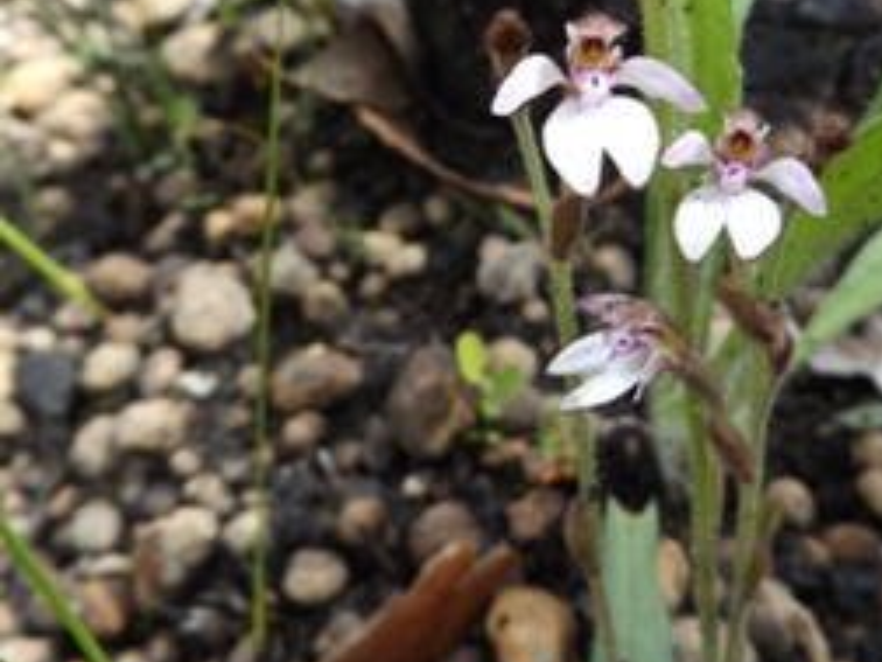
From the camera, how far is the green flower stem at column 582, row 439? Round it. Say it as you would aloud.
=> Twenty-three centimetres.
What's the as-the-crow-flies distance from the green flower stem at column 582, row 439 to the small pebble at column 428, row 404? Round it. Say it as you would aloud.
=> Seven centimetres.
